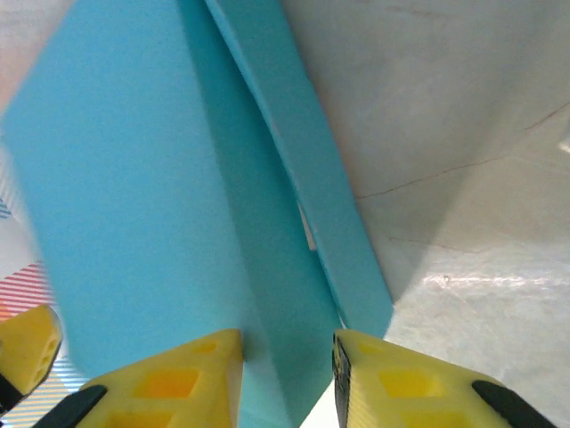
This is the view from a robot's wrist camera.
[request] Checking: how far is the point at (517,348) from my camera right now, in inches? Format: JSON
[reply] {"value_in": 4.1}
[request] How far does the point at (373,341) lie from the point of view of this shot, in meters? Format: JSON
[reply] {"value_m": 0.081}
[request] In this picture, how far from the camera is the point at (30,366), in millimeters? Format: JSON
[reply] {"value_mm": 243}
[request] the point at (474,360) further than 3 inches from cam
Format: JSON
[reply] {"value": true}
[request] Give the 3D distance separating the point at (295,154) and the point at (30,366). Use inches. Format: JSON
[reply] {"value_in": 10.3}
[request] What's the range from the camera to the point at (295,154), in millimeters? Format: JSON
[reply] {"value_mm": 95}
